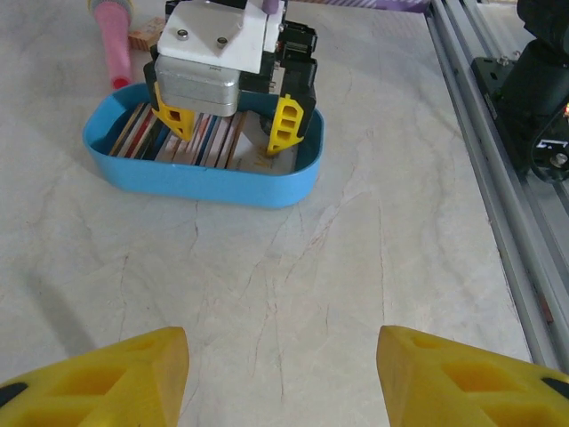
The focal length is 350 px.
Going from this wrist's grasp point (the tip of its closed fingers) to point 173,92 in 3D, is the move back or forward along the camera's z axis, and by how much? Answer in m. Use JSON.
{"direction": "forward", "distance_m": 0.091}

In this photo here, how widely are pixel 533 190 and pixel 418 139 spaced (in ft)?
0.369

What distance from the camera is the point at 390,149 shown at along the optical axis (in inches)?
13.34

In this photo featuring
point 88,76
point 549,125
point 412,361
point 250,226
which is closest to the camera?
point 412,361

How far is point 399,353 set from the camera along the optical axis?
3.08 inches

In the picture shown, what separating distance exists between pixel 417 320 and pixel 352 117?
218mm

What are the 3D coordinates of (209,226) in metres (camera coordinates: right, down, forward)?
(-0.055, 0.009, 0.274)

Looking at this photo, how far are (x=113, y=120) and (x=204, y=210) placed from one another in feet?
0.384

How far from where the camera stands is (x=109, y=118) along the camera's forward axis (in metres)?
0.300

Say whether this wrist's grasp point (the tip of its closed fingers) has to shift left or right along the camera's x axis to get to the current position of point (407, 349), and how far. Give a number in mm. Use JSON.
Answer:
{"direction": "right", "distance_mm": 27}

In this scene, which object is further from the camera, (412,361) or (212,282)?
(212,282)

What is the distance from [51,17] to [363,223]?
51.3 cm

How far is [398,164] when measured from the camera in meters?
0.327

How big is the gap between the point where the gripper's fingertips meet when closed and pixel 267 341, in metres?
0.137

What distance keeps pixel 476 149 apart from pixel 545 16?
4.73 inches

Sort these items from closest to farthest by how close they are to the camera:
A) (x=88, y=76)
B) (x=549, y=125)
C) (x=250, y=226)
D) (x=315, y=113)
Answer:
(x=250, y=226)
(x=315, y=113)
(x=549, y=125)
(x=88, y=76)

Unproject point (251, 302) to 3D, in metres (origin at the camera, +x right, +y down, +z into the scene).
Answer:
(-0.019, 0.060, 0.237)

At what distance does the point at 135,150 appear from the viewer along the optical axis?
28.2 cm

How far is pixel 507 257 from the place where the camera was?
0.883 ft

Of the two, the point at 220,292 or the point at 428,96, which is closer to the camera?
the point at 220,292

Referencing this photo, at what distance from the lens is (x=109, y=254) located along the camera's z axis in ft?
0.835

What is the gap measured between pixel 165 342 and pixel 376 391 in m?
0.170

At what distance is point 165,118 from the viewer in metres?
0.267

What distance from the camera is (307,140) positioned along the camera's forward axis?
0.312m

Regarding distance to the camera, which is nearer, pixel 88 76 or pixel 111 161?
pixel 111 161

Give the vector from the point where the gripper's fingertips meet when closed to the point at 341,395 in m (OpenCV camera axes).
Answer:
(0.036, 0.071, 0.111)

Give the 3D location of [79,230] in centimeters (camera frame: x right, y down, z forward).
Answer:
(-15.3, 1.2, 26.6)
